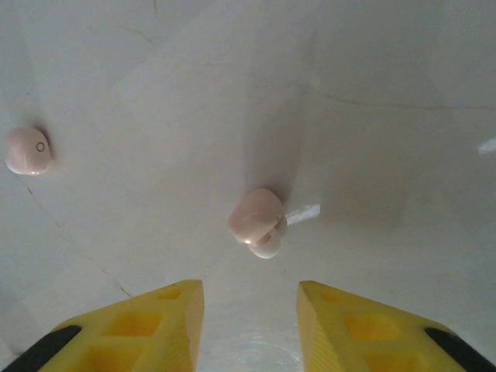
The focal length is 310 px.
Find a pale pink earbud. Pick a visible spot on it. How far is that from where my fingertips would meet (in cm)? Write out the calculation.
Where the fingertips would meet: pixel (250, 294), depth ≈ 9.4 cm
Pale pink earbud: pixel (28, 149), depth ≈ 13.1 cm
Ahead = object depth - fingertip depth = 13.1 - 9.4 = 3.7 cm
Right of the fingertips ≈ -9.6 cm
Down from the fingertips ≈ -5.0 cm
Straight-line distance = √(ahead² + right² + down²) = √(3.7² + (-9.6)² + (-5.0)²) = 11.4 cm
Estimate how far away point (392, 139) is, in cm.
8.8
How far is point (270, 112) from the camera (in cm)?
9.6
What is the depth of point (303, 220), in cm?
11.0
